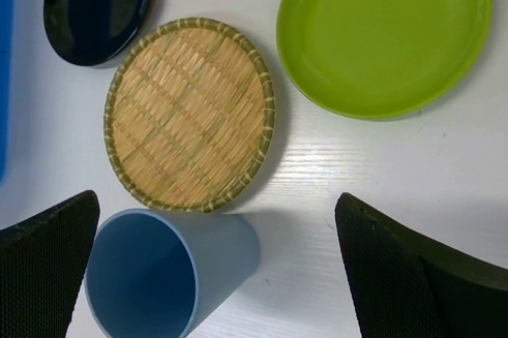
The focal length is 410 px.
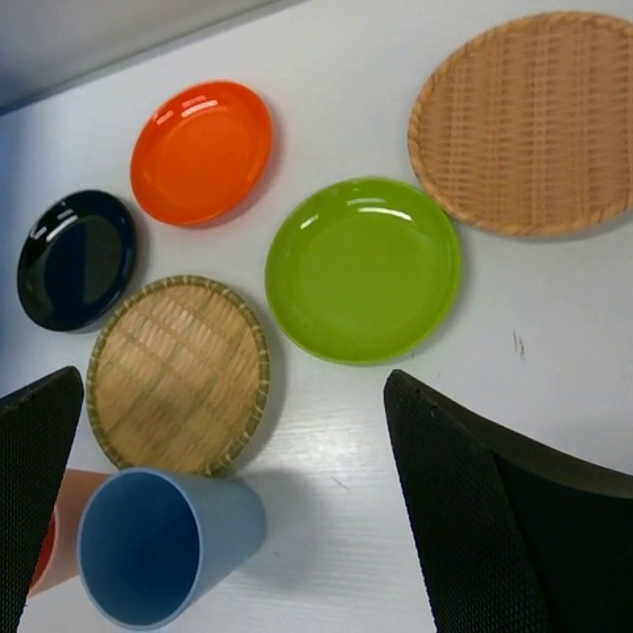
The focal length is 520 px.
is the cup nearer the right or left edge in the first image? Left
